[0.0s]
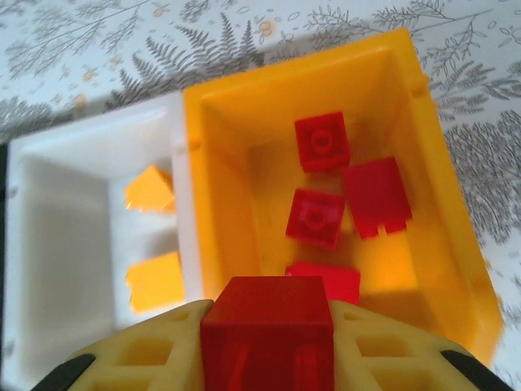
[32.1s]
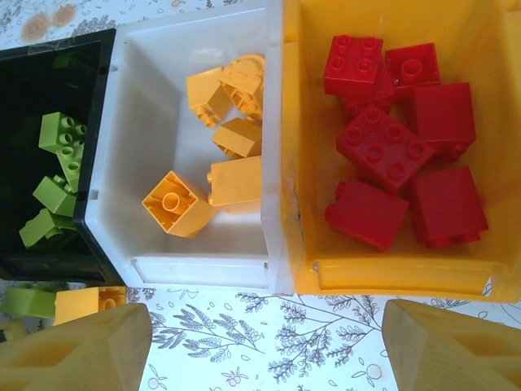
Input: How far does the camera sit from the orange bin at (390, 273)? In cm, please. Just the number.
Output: 17.5
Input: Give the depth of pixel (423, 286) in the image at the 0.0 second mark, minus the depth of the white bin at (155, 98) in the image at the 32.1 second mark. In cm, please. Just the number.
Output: -6.2
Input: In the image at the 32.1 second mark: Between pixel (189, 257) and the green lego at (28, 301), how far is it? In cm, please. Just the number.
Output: 15.0
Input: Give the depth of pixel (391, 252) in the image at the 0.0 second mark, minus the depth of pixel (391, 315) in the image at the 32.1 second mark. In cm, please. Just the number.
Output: 11.6
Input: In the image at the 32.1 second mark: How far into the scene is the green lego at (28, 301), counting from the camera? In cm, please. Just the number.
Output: 24.9
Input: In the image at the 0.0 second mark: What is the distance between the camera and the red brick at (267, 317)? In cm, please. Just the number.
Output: 7.0
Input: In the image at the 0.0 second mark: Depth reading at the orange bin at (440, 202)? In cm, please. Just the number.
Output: 13.6
